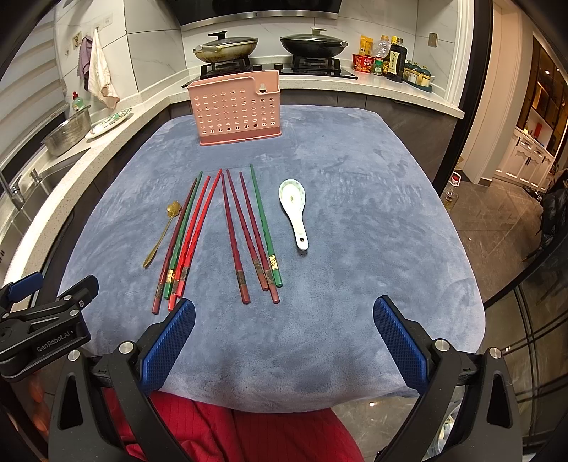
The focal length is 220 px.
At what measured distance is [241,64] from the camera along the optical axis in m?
0.811

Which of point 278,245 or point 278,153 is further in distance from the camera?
point 278,153

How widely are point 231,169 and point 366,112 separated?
47.4 cm

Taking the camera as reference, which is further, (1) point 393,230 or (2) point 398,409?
(2) point 398,409

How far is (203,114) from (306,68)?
28.09 inches

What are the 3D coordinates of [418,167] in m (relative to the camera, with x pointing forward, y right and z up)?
(0.386, 0.280, 0.150)

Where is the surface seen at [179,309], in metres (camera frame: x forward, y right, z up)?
(0.095, -0.052, -0.035)

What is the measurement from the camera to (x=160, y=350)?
0.069 m

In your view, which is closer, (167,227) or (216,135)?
(167,227)

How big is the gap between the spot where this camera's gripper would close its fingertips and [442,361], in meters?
0.093

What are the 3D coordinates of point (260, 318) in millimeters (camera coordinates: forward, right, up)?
(219, -26, -83)

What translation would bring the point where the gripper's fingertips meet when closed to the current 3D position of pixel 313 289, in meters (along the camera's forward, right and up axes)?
(0.109, 0.030, -0.019)

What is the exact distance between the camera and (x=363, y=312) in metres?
0.218

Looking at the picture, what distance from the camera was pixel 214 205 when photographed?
322 mm

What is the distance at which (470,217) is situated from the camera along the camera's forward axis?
135.0 centimetres

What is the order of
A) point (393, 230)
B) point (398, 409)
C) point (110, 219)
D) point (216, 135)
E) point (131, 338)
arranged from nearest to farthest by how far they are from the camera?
point (131, 338), point (393, 230), point (110, 219), point (216, 135), point (398, 409)

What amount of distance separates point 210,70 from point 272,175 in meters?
0.938

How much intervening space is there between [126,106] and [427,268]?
1141 mm

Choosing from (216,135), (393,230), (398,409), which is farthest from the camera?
(398,409)

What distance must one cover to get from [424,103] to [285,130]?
0.707 m

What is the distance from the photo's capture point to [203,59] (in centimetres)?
72.3

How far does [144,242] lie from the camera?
282mm

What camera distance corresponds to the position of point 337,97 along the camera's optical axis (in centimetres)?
71.5

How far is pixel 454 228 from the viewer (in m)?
0.288

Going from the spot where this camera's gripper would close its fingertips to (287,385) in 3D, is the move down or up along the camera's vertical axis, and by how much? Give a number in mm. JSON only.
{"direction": "down", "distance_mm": 102}

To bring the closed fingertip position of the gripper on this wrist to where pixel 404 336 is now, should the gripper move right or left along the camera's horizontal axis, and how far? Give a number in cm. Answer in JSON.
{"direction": "right", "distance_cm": 4.8}

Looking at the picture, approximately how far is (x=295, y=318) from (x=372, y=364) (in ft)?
0.314
